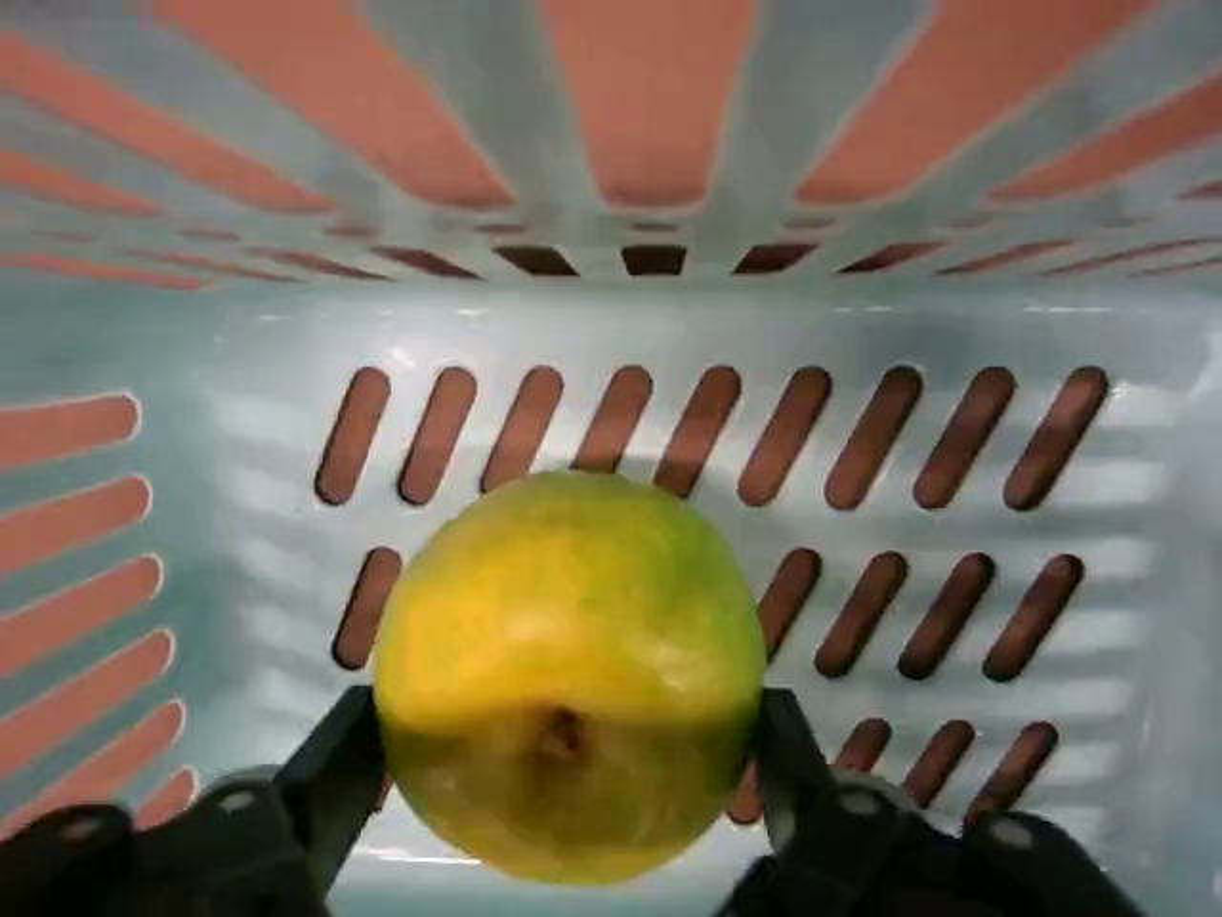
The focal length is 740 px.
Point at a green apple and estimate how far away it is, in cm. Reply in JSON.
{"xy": [569, 671], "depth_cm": 12.0}
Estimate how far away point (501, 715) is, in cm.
12.3
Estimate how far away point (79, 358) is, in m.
0.148
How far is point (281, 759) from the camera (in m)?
0.211
